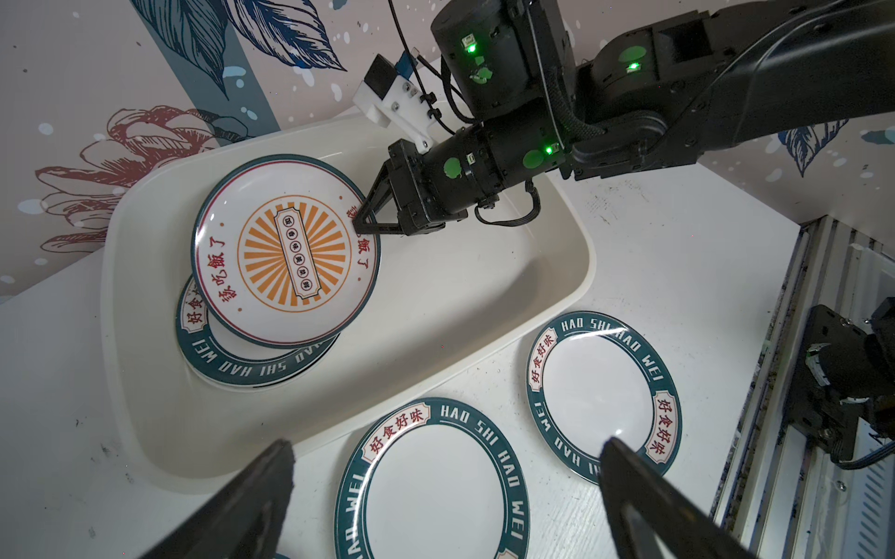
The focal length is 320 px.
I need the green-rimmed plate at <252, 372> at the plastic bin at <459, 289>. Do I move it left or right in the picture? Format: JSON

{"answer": "right"}

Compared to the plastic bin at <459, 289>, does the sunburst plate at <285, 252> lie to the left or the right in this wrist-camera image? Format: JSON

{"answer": "left"}

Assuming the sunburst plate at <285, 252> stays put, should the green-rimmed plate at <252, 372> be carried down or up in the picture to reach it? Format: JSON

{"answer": "up"}

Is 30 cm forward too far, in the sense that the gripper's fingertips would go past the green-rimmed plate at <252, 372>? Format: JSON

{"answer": true}

